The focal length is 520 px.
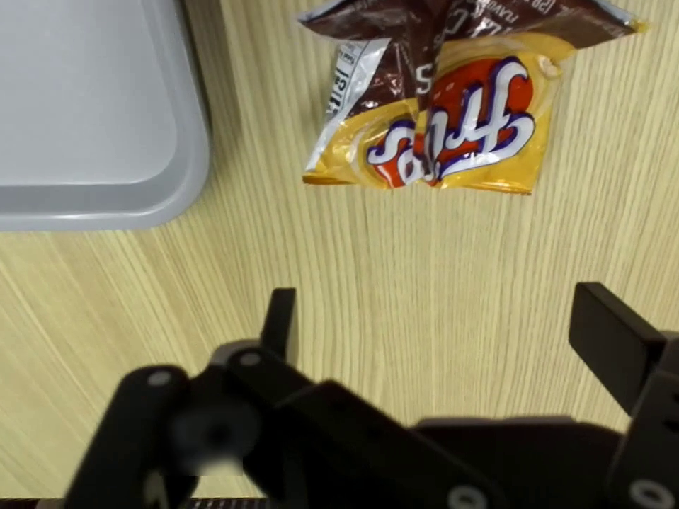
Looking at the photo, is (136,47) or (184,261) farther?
(184,261)

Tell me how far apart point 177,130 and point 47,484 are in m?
0.459

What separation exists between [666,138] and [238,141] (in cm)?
20.8

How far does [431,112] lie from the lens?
212mm

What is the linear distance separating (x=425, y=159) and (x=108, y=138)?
0.160m

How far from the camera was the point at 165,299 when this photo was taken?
34.0cm

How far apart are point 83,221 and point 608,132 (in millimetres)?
271

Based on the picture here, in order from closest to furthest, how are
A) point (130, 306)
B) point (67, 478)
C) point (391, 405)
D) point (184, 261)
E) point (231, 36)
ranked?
point (231, 36)
point (184, 261)
point (130, 306)
point (391, 405)
point (67, 478)

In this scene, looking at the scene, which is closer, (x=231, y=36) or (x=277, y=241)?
(x=231, y=36)

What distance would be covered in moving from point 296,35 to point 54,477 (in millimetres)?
507

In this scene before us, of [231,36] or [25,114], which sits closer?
[231,36]

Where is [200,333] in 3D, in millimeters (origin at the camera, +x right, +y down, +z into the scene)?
(-97, 55, 361)

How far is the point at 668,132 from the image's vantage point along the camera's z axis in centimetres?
24.6

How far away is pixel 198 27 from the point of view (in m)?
0.225

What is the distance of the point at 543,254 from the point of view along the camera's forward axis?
298mm

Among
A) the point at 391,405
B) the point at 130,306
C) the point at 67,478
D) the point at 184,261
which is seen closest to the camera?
the point at 184,261

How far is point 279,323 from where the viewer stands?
134mm

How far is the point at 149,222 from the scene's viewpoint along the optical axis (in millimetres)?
277

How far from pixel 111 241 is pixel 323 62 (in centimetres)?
16.9

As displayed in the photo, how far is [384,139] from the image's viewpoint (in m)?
0.226

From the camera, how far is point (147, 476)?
8.2cm

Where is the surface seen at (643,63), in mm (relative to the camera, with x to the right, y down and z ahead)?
(133, -84, 225)

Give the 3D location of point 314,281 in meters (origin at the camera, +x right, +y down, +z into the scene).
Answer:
(-0.016, 0.017, 0.322)
